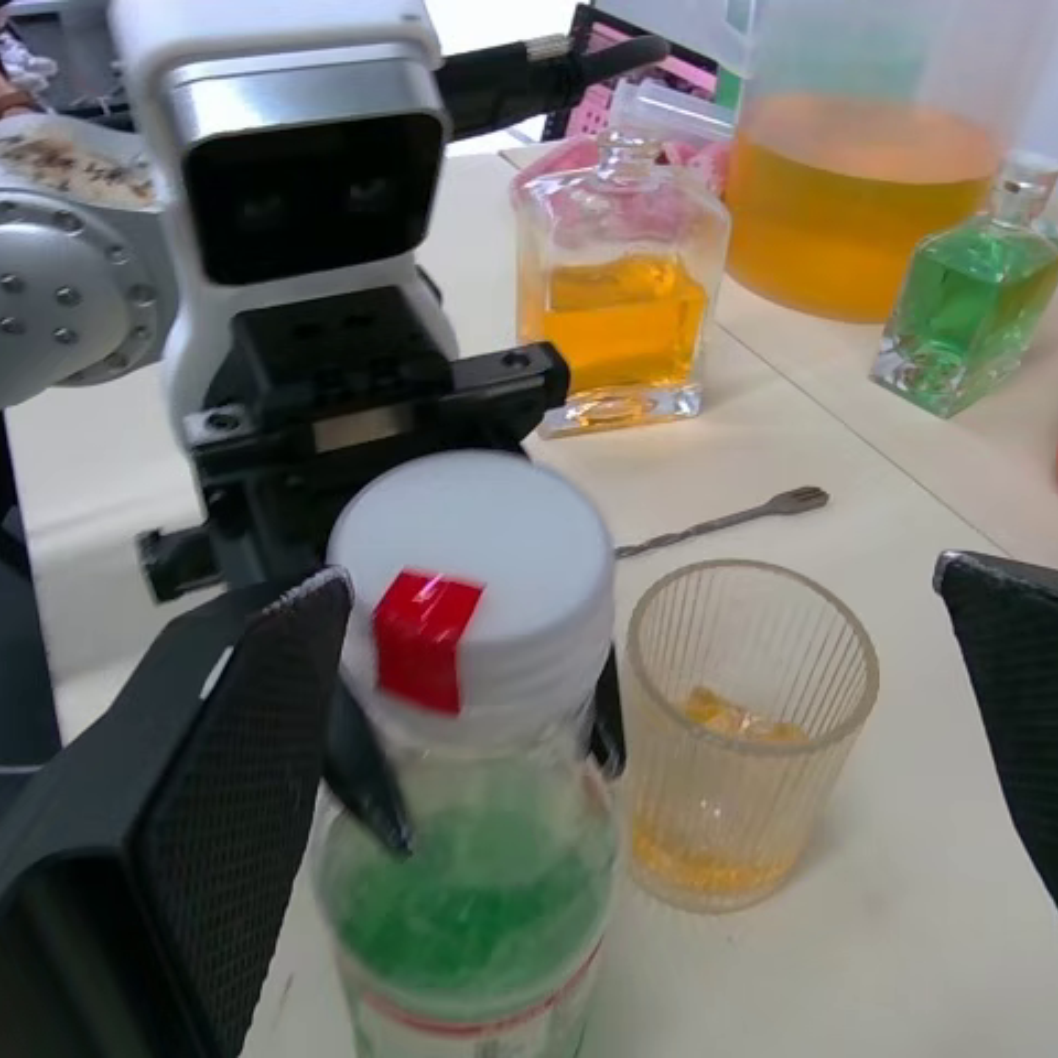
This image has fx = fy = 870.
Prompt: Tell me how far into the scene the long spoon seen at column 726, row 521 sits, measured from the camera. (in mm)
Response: around 405 millimetres

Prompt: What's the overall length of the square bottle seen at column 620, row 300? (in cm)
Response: around 13.9 centimetres

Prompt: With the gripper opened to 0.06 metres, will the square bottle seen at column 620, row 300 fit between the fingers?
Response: no

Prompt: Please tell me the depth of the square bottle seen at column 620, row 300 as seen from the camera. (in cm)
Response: around 41.3 centimetres

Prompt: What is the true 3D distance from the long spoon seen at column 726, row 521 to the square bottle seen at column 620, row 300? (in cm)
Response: around 11.7 centimetres

